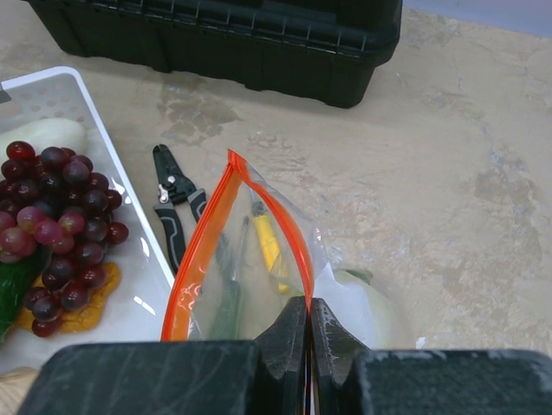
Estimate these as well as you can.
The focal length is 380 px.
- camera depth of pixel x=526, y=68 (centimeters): 52.3
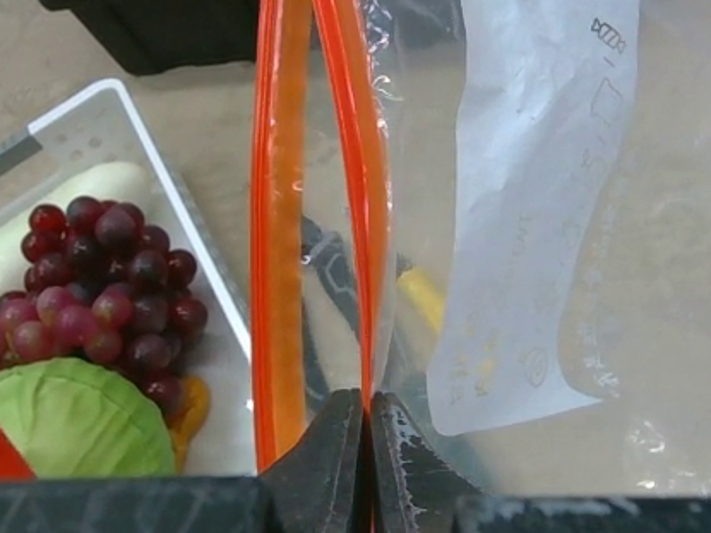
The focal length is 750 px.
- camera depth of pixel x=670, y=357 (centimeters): 33.9
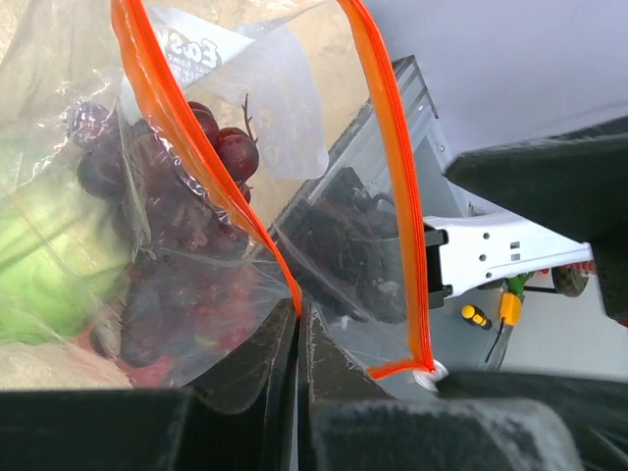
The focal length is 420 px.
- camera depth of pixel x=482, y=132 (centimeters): 59.4
